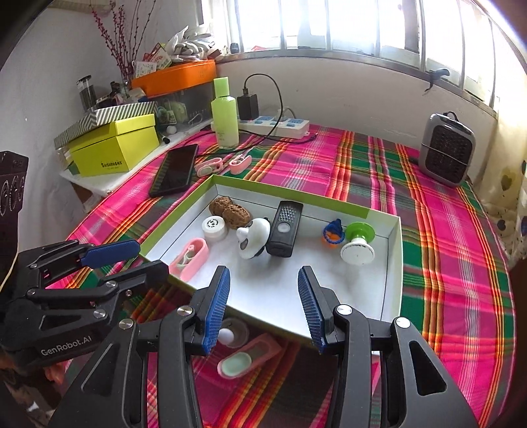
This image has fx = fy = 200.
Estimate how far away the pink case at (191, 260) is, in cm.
20.0
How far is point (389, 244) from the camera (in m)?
0.194
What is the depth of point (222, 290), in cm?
9.9
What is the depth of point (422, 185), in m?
0.281
